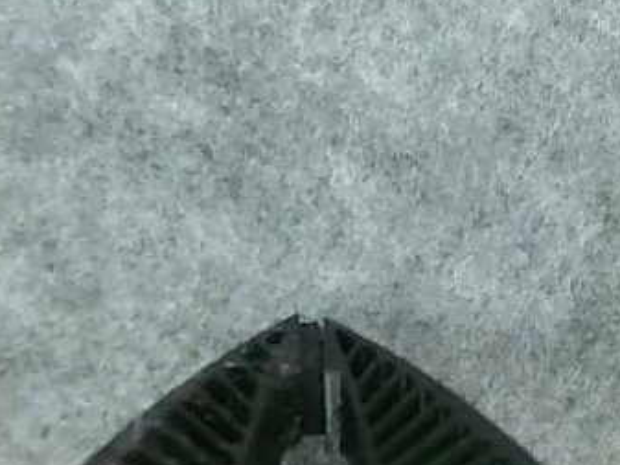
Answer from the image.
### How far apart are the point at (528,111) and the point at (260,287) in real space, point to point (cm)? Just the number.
5.3

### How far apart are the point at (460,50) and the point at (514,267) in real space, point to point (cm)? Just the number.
3.7

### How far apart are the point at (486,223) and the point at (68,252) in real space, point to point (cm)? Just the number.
6.5

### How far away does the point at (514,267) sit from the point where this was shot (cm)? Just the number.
13.6

